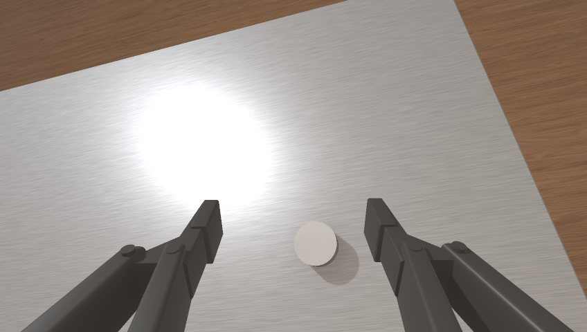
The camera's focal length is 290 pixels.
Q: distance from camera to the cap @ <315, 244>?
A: 24.2 cm
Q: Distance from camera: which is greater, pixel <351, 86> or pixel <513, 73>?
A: pixel <513, 73>
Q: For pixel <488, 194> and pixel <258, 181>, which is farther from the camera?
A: pixel <258, 181>
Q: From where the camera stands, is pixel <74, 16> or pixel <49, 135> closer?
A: pixel <49, 135>
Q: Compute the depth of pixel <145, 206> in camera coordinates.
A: 31.6 cm
